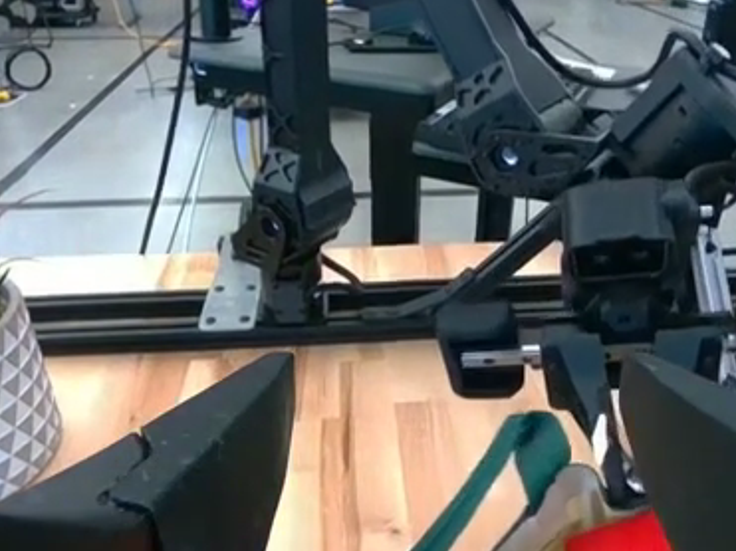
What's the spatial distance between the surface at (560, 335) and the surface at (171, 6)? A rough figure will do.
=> Somewhere around 602 cm.
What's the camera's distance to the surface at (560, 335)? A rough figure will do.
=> Around 31 cm.
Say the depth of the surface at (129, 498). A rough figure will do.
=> Somewhere near 6 cm.
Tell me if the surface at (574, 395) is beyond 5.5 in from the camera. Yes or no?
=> Yes.
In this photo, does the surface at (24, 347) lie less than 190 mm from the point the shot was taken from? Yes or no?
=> No.
